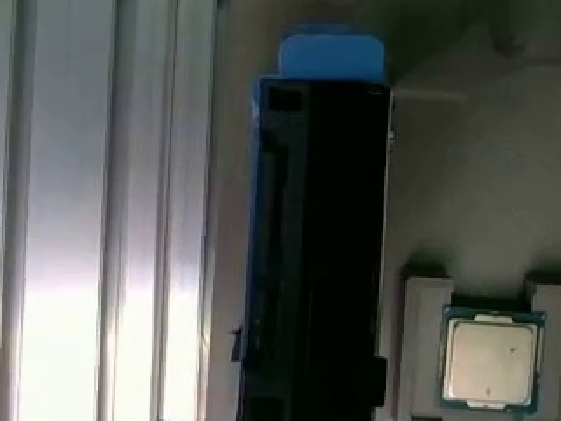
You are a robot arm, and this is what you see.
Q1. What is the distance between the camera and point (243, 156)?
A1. The depth is 0.265 m.

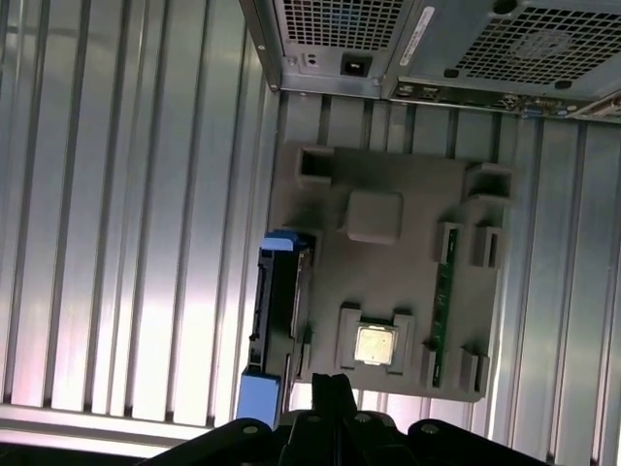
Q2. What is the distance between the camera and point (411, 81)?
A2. The depth is 0.298 m.

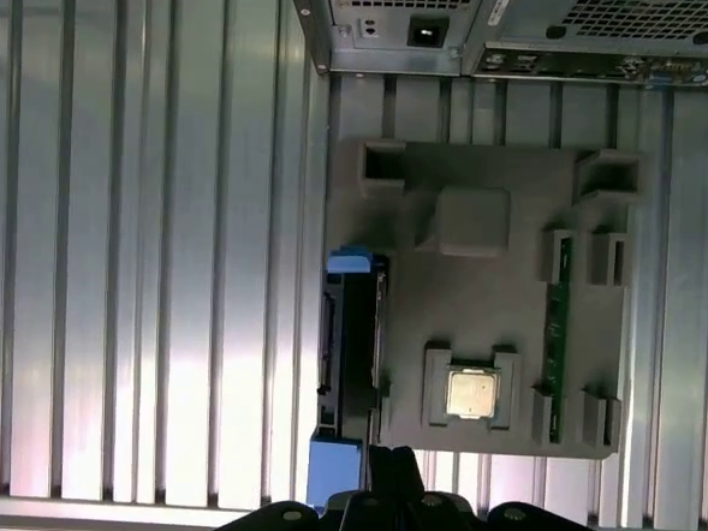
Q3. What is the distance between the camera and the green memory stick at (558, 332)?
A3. The depth is 0.309 m.

